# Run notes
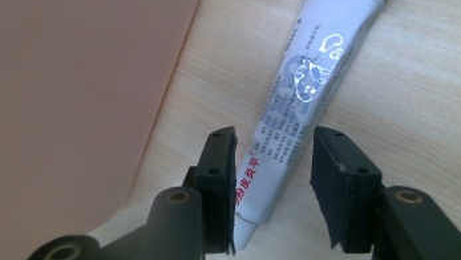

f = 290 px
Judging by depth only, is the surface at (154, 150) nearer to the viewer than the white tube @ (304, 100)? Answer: no
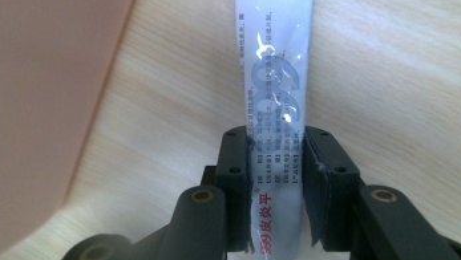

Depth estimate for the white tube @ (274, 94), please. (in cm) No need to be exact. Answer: 9 centimetres
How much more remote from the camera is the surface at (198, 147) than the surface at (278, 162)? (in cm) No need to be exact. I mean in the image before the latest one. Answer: 3 centimetres
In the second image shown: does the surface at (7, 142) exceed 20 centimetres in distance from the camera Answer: no
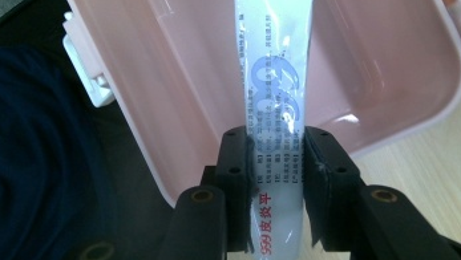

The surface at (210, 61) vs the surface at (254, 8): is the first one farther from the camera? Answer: yes
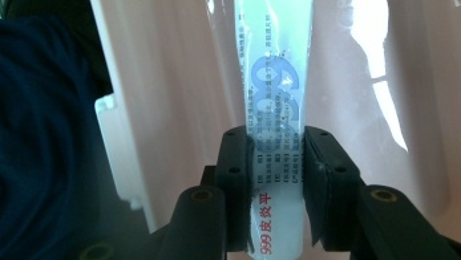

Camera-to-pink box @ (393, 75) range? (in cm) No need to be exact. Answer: 19 centimetres
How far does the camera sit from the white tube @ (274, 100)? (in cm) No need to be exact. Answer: 9 centimetres
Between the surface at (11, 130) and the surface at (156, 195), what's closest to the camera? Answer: the surface at (156, 195)
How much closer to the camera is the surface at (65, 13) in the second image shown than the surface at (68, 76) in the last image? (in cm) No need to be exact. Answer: 21 centimetres
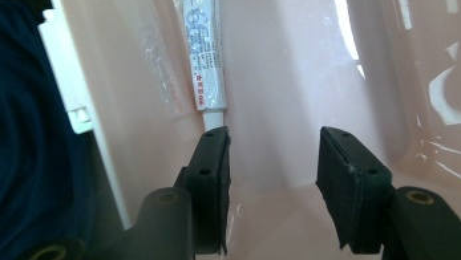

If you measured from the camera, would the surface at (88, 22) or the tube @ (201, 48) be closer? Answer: the surface at (88, 22)
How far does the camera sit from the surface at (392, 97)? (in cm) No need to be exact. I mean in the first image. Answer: 12 centimetres
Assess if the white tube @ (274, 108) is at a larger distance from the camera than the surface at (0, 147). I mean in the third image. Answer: no
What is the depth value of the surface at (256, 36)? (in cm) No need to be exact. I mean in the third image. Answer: 9 centimetres
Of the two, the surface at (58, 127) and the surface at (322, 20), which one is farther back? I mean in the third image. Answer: the surface at (58, 127)
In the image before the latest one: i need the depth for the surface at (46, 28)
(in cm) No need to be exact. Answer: 32 centimetres
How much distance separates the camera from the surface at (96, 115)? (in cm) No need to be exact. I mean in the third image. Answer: 36 centimetres
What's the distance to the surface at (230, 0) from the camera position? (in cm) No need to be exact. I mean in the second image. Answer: 11 centimetres
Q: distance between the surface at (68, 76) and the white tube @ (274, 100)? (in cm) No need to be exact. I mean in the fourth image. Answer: 28 centimetres
